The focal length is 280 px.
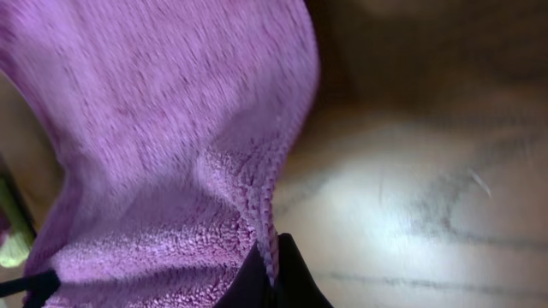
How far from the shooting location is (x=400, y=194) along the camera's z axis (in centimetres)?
12.8

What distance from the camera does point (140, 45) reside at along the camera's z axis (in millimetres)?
177

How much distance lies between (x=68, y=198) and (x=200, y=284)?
0.18 m

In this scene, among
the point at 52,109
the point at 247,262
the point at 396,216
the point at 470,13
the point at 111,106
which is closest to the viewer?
the point at 247,262

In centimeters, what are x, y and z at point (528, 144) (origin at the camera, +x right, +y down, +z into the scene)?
(9.4, -0.3, 10.0)

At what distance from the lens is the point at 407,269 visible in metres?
0.14

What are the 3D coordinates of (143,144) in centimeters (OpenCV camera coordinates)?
(-9.6, -0.6, 20.7)

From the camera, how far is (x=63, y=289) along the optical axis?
9.11 inches

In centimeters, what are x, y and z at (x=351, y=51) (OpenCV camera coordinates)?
(3.5, -4.4, 12.0)

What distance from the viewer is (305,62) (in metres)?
0.13

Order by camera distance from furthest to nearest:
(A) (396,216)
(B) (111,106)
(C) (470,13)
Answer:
(B) (111,106), (A) (396,216), (C) (470,13)

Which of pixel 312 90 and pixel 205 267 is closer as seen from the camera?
pixel 312 90

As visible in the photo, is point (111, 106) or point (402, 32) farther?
point (111, 106)

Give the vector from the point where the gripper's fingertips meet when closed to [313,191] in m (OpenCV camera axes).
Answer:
(0.023, -0.014, 0.056)

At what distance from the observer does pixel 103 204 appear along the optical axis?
0.24m

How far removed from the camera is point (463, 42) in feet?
0.33

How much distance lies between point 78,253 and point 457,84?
0.28 meters

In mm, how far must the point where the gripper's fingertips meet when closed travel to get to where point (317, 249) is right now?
74

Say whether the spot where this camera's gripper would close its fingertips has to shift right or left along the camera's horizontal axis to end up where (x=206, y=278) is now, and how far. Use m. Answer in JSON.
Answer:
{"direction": "left", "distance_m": 0.039}

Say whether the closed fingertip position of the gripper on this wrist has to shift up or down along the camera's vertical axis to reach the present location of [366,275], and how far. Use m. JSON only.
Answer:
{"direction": "down", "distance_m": 0.031}

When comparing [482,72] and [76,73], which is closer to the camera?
[482,72]

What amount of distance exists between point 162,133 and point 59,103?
131 mm

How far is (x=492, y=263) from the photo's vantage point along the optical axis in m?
0.12

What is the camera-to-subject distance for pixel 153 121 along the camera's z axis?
0.19m

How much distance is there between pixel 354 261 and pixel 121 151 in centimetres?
19.3

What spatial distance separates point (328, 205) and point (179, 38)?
0.13 metres
